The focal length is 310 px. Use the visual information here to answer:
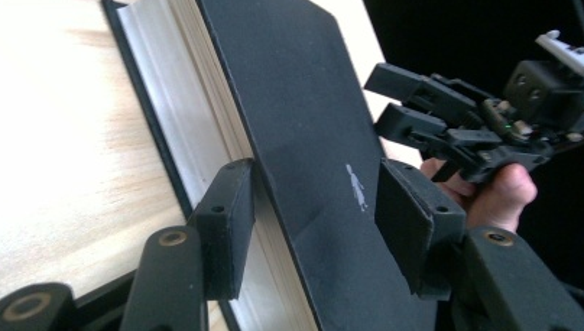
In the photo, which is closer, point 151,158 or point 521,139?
point 151,158

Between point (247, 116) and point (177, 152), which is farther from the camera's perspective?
point (177, 152)

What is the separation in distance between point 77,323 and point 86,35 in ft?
0.323

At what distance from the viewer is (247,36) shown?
10.6 centimetres

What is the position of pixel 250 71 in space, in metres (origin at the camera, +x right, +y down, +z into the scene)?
(-0.013, -0.030, 0.100)

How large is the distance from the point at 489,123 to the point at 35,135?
26.2cm

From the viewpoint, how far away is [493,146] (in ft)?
0.678

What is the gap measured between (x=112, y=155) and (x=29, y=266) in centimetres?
4.0

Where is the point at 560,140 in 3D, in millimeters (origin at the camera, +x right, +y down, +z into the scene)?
(187, -17, 220)

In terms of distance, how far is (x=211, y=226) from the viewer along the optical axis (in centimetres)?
6.8

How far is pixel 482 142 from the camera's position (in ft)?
0.667

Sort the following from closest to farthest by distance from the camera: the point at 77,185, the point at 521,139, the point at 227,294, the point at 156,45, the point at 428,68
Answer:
1. the point at 227,294
2. the point at 77,185
3. the point at 156,45
4. the point at 521,139
5. the point at 428,68

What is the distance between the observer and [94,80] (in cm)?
10.7

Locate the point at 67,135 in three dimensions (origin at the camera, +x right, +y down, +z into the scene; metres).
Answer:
(-0.070, -0.009, 0.095)

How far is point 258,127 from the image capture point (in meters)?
0.094

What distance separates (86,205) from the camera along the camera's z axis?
0.309 feet

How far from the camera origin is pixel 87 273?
0.089 meters

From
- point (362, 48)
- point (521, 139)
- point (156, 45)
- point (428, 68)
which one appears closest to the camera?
point (156, 45)

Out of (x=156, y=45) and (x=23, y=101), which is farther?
(x=156, y=45)

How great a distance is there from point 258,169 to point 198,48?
40mm

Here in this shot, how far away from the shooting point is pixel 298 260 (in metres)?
0.091

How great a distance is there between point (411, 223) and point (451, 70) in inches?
22.24

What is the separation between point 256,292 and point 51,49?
0.109 metres
